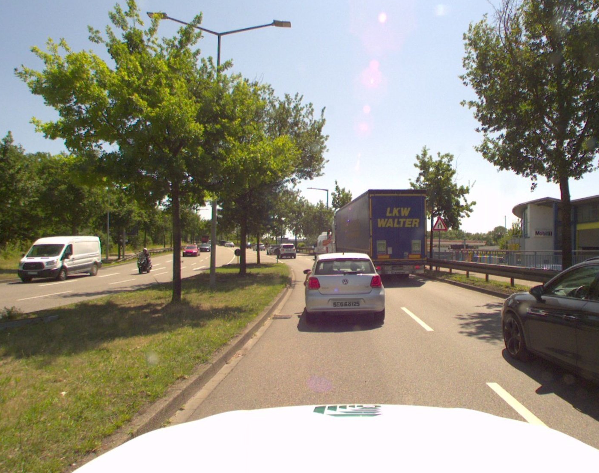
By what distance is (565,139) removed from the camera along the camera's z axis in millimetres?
10138

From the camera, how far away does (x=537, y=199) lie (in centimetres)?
3172

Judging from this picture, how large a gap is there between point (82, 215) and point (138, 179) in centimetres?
2673

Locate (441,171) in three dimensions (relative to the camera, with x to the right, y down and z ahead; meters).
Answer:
(7.69, -3.45, 21.57)

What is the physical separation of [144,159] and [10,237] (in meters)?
43.2

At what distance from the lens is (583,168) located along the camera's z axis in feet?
32.0

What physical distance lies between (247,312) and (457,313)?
469cm

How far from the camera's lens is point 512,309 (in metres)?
5.44

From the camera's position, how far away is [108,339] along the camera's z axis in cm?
704

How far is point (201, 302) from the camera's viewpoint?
36.8 feet

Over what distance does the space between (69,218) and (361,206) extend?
2627cm

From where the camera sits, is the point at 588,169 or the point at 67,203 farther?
the point at 67,203

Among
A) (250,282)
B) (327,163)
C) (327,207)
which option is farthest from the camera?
(327,207)

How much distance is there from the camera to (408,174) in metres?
22.3

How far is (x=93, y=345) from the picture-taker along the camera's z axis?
650cm

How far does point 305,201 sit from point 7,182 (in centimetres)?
5030

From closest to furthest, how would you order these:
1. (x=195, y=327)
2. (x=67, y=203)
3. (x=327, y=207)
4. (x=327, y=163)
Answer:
(x=195, y=327), (x=327, y=163), (x=67, y=203), (x=327, y=207)

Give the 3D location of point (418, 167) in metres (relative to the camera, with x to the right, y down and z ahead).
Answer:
(6.93, -3.90, 23.23)

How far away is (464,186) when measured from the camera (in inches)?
860

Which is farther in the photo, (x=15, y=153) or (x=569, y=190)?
(x=15, y=153)

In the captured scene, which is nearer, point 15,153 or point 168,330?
point 168,330

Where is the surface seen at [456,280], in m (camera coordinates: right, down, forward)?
(6.40, 1.73, 16.13)

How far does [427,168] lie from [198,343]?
63.6 ft
